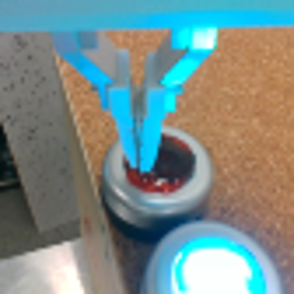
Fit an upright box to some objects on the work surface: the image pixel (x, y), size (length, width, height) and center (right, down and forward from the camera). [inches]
1. silver metal jar: [138, 208], [2.6, 2.2, 1.6], [0.3, 1.0, 9.0] in

